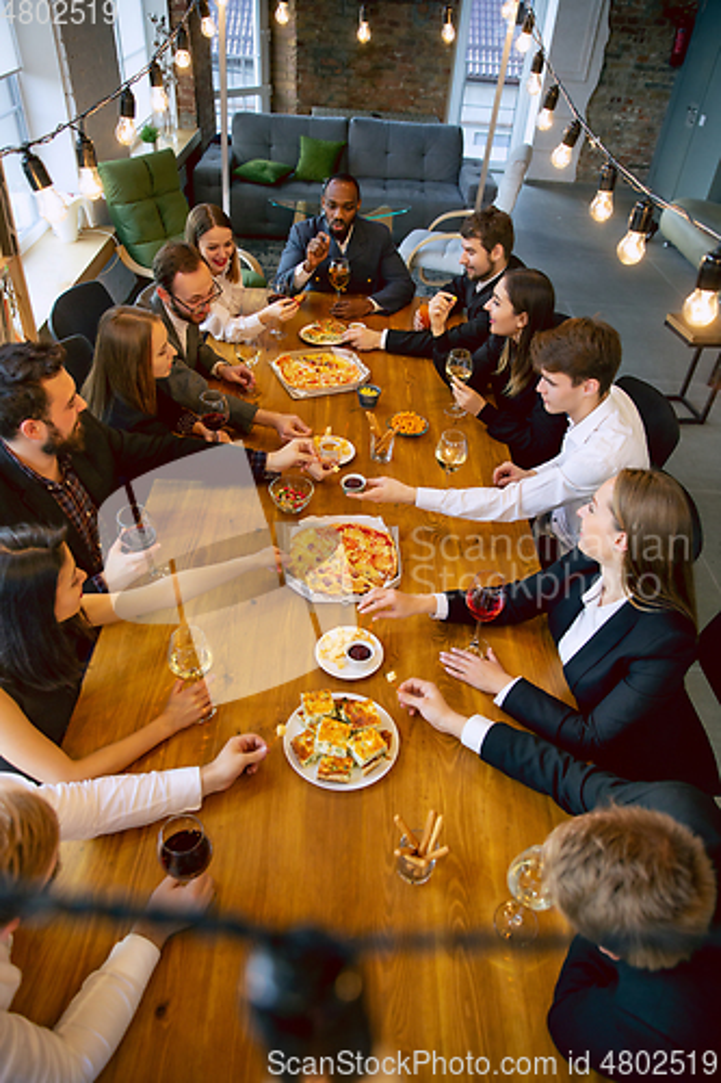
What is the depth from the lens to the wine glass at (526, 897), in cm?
121.7
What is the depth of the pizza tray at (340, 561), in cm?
197.9
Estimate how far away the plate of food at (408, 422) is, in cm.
252.0
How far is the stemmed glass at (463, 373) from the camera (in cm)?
258.8
